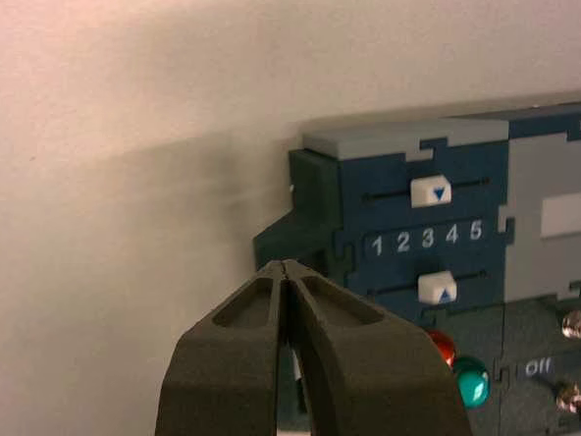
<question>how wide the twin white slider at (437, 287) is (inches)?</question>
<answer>0.8</answer>
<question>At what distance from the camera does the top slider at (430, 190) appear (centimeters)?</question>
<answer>21.7</answer>
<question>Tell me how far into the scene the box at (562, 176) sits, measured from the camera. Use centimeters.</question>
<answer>24.5</answer>
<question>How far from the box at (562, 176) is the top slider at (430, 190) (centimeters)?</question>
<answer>9.4</answer>
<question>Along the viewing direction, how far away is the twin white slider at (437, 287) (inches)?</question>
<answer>9.0</answer>
